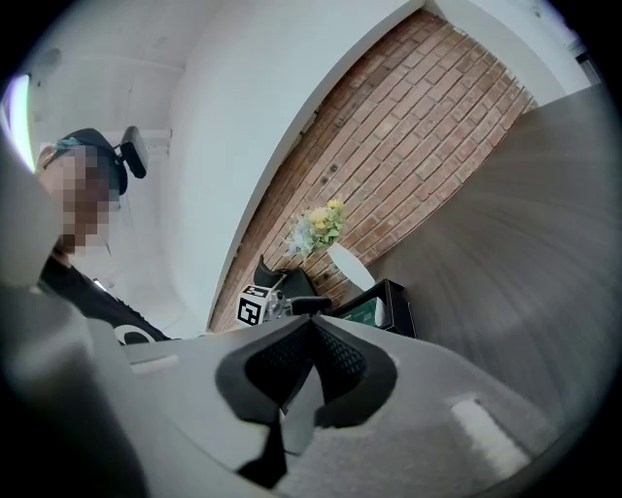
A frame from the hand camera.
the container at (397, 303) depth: 0.226 meters
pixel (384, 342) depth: 0.065 meters
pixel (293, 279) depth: 0.750 meters
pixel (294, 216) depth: 0.766 meters
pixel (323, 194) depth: 0.660 meters
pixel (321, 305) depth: 0.355 meters
